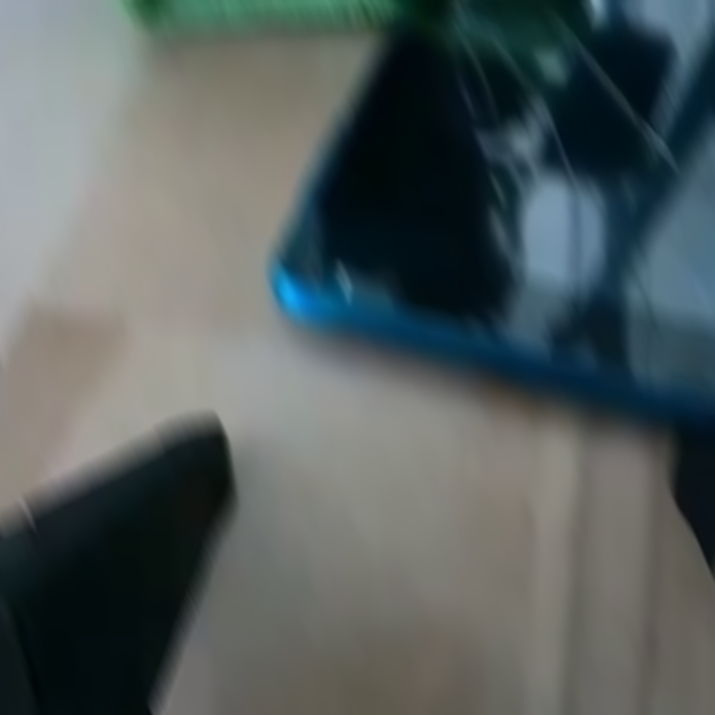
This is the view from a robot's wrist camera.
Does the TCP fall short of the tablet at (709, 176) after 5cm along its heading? No
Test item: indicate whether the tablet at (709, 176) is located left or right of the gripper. Easy: right.
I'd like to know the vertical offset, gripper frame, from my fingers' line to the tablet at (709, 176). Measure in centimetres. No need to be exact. Estimate: 4cm up.
